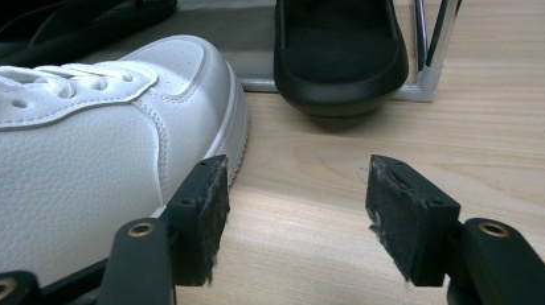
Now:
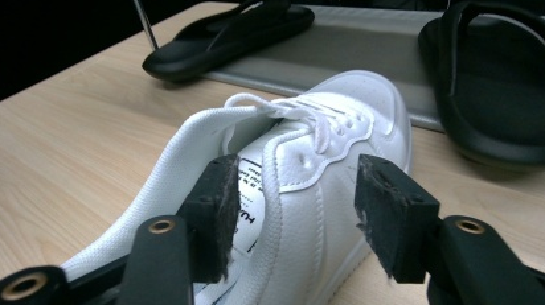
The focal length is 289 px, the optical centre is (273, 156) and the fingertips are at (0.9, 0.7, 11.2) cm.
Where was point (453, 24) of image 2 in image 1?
out of view
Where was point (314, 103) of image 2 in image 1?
[70, 70]
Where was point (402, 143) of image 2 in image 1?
[205, 104]
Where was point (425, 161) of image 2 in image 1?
[268, 126]
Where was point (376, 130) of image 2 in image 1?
[158, 91]
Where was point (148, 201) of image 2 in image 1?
out of view
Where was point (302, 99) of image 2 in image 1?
[60, 69]
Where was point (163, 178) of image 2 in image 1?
out of view
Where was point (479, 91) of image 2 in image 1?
[313, 42]
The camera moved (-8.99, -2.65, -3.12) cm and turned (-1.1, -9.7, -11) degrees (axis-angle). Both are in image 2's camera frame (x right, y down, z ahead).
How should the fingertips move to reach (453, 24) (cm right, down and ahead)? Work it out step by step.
In image 1: out of view, so can't triangulate
Depth ≈ 26.7 cm
Right of the camera ≈ 16.8 cm
Down from the camera ≈ -12.4 cm
Offset = (right, down, depth) − fingertips = (16.8, -12.4, 26.7) − (0.9, 0.7, 11.2) = (15.9, -13.1, 15.5) cm
Would the fingertips close on that exact spot? no
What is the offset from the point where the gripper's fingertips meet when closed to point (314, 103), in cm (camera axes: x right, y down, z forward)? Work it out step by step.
In image 1: (70, 70)
Lens distortion: small
Corrected for the turn = (70, 70) rotated by (1.1, 9.7, 11) degrees = (153, 42)
Parallax in x = 153 − 314 = -161 px
Pixels from centre = 153 − 273 = -120 px
Depth = (focal length × move right − pixels from centre × move ahead) ÷ parallax = (289 × (-8.99) − (-120) × (-3.12)) ÷ (-161) = (-2598.11 − 374.4) ÷ (-161) = -2972.51 ÷ (-161) = 18.5 cm
Right of the camera = (x − centre x) × depth ÷ focal length = (314 − 273) × 18.5 ÷ 289 = 2.6 cm
Down from the camera = (y − centre y) × depth ÷ focal length = (103 − 156) × 18.5 ÷ 289 = -3.4 cm
Offset = (right, down, depth) − fingertips = (2.6, -3.4, 18.5) − (0.9, 0.7, 11.2) = (1.7, -4.1, 7.3) cm
Would the fingertips close on that exact spot? no
